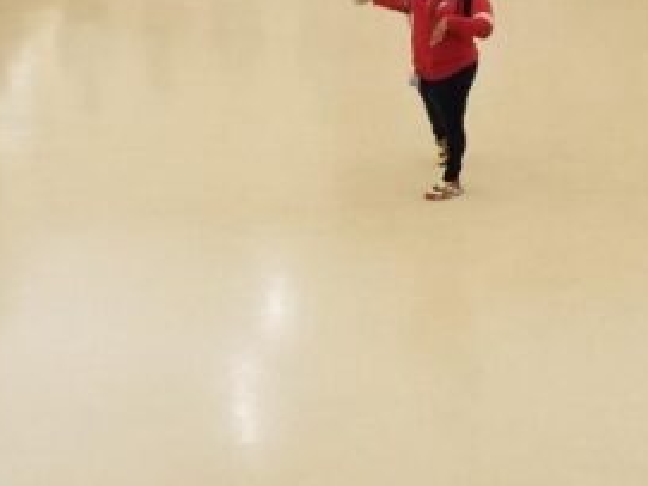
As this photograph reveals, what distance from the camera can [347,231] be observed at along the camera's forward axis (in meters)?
7.67

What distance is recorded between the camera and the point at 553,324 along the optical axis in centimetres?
686

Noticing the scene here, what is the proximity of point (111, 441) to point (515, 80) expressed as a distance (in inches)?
163

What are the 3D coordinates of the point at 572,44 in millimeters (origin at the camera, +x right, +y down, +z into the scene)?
(1404, -1120, 10134)

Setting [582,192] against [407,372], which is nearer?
[407,372]

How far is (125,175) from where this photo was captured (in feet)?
27.3

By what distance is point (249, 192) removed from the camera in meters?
8.09

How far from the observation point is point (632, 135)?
28.8 feet

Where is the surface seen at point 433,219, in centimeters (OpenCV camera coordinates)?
(48, -10, 779)

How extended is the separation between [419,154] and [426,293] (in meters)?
1.53

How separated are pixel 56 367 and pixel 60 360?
0.06 metres

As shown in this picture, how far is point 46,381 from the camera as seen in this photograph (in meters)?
6.50

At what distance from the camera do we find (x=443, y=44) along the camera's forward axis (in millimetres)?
7704

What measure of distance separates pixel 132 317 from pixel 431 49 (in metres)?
1.79

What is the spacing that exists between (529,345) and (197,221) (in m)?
1.77

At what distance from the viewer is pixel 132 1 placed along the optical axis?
10956mm

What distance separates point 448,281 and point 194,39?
3505 millimetres

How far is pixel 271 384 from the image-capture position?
6.44 m

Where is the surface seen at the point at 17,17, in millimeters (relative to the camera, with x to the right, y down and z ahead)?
(-1753, -1295, 10621)
